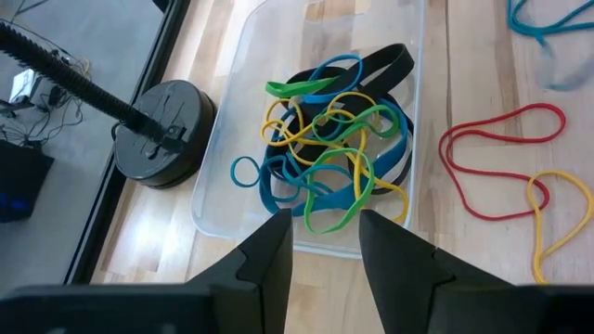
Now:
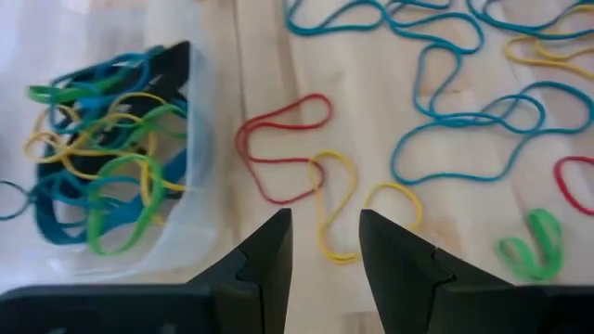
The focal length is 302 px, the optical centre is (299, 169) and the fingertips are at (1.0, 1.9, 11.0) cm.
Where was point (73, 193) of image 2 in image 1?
[294, 174]
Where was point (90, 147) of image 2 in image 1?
[312, 137]
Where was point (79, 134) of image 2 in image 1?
[302, 125]
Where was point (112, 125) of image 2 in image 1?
[329, 120]
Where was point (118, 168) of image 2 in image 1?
[330, 158]
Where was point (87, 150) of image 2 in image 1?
[309, 140]
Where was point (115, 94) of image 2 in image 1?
[333, 92]
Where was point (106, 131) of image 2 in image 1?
[321, 124]
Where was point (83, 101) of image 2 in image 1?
[306, 97]
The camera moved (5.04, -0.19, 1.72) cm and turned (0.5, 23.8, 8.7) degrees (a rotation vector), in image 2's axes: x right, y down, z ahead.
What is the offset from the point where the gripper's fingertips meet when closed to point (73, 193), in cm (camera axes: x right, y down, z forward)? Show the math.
Match in image 1: (294, 174)
Lens distortion: small
Without the rotation = (294, 174) rotated by (-0.5, -23.8, -8.7) degrees = (161, 188)
Parallax in x = 161 - 73 = 88 px
Pixels from centre = 161 - 299 = -138 px
Depth = (focal length * move right - pixels from centre * move ahead) / parallax = (302 * 5.04 - (-138) * 1.72) / 88 = (1522.08 - (-237.36)) / 88 = 1759.44 / 88 = 20.0 cm
Right of the camera: about -15.2 cm
Down from the camera: about 1.6 cm
From the fingertips = (right, down, depth) - fingertips = (-15.2, 1.6, 20.0) - (1.0, 1.9, 11.0) = (-16.2, -0.3, 9.0) cm
Between the fingers? no
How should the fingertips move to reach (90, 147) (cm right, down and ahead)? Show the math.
Match in image 1: (312, 137)
Lens distortion: small
Without the rotation = (312, 137) rotated by (-0.5, -23.8, -8.7) degrees = (176, 146)
Parallax in x = 176 - 90 = 86 px
Pixels from centre = 176 - 299 = -123 px
Depth = (focal length * move right - pixels from centre * move ahead) / parallax = (302 * 5.04 - (-123) * 1.72) / 86 = (1522.08 - (-211.56)) / 86 = 1733.64 / 86 = 20.2 cm
Right of the camera: about -14.2 cm
Down from the camera: about -1.5 cm
From the fingertips = (right, down, depth) - fingertips = (-14.2, -1.5, 20.2) - (1.0, 1.9, 11.0) = (-15.2, -3.4, 9.2) cm
Between the fingers? no
